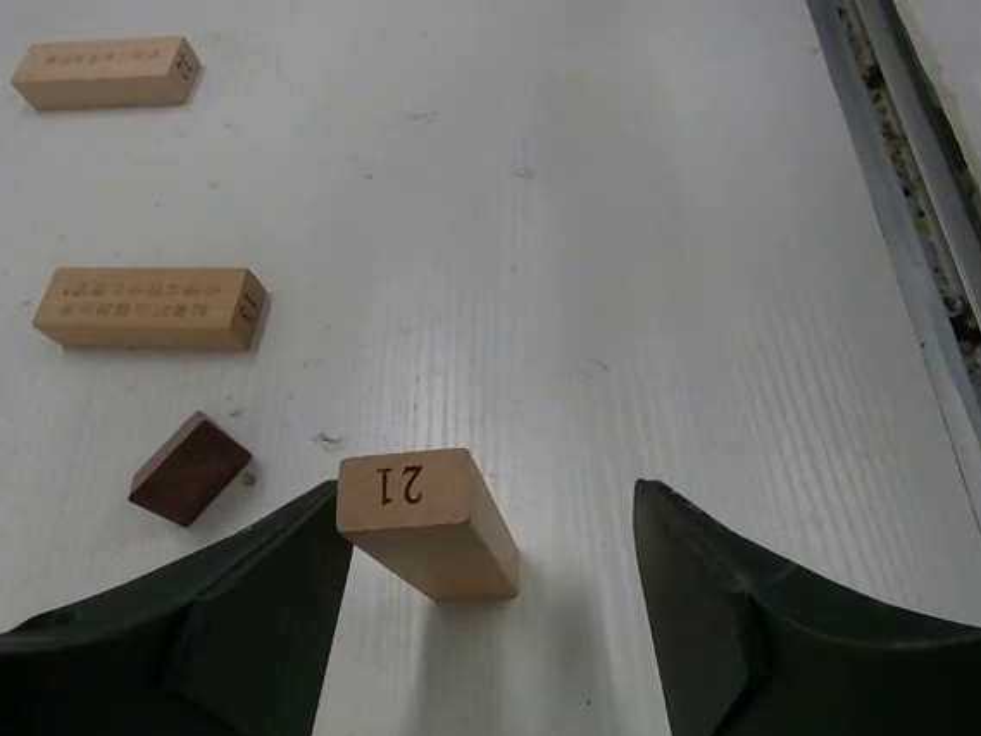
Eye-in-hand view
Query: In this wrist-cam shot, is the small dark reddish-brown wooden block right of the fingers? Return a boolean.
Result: False
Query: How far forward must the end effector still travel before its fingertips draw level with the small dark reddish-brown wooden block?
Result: Around 3.2 cm.
